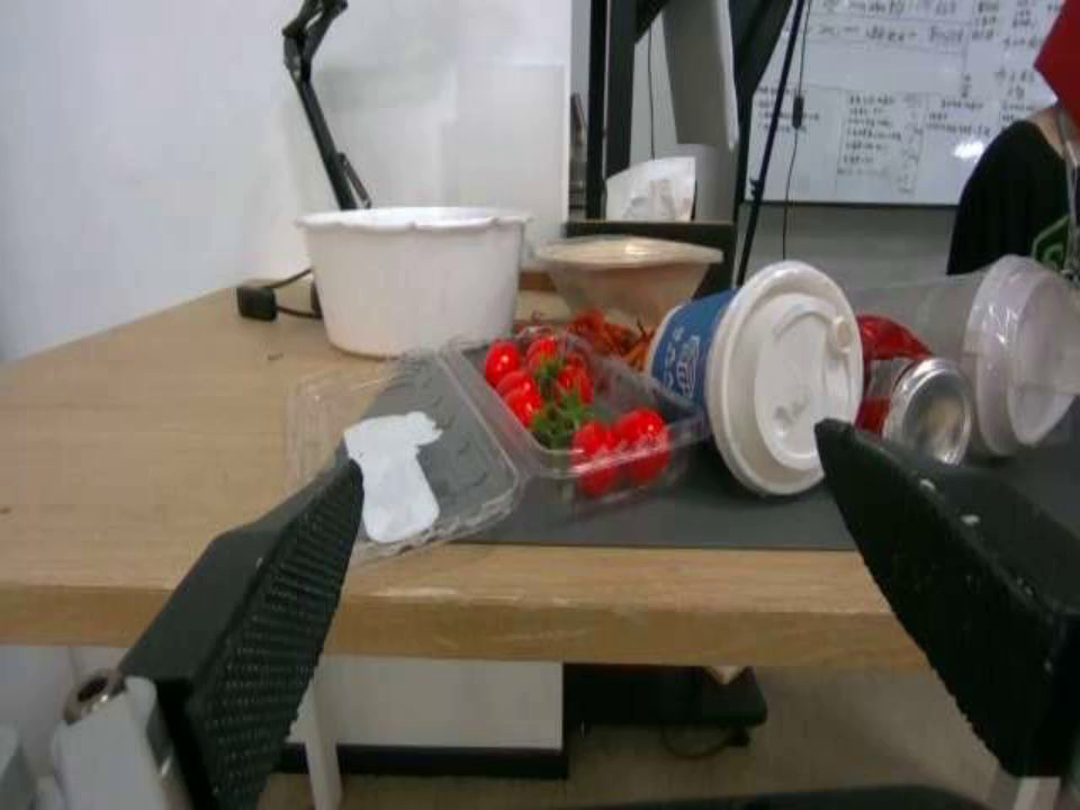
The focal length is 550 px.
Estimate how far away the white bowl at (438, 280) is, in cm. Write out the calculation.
Real size: about 17.9 cm
Edge pixels: (317, 284), (518, 278)
Size in the image = sqrt((518 - 317)^2 + (284 - 278)^2) = 201 px
Distance = focal length * real size / size in the image = 550 * 17.9 / 201 = 49.0 cm
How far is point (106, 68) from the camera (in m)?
0.768
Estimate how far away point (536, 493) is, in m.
0.262
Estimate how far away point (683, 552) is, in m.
0.240
